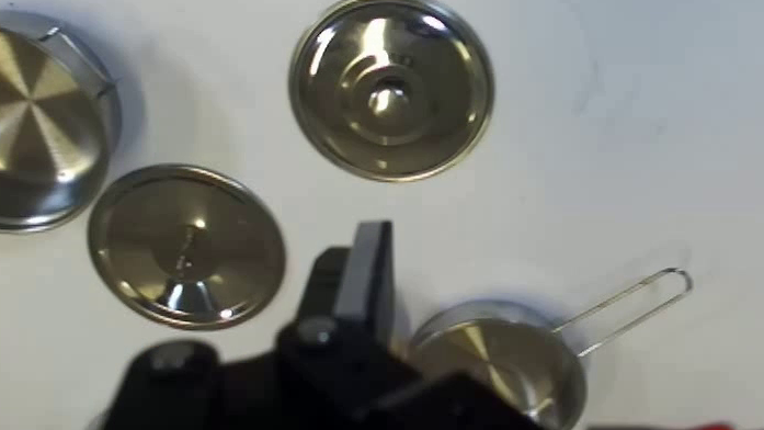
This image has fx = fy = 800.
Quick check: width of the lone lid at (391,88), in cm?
9.1 centimetres

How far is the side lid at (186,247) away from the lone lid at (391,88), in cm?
13.7 centimetres

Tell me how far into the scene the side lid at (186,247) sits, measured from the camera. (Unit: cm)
40.1 centimetres

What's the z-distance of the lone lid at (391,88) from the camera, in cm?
35.8 centimetres

